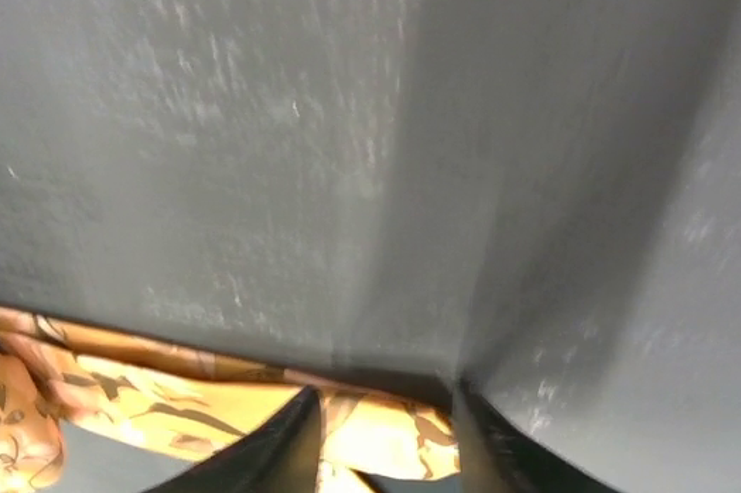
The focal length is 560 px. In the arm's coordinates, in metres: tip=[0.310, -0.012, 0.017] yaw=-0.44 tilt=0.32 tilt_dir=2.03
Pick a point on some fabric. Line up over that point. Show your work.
Fabric: at (178, 401)
Going straight down, the gripper lands at: (394, 381)
Offset right in the image ≈ -0.071 m
Offset up in the image ≈ -0.023 m
Image right, in the arm's axes = (cos(yaw), sin(yaw)) = (cos(-0.44), sin(-0.44)) = (0.905, -0.426)
Image up, in the arm's axes = (-sin(yaw), cos(yaw)) = (0.426, 0.905)
Move = offset right · image right + offset up · image up = -0.071 · (0.905, -0.426) + (-0.023) · (0.426, 0.905) = (-0.074, 0.009) m
Target = tip + move = (0.310, -0.012) + (-0.074, 0.009) = (0.236, -0.003) m
Distance to move = √((-0.074)² + 0.009²) = 0.075 m
Lined up before moving (within 0.02 m)? 0.075 ≥ 0.02, so no
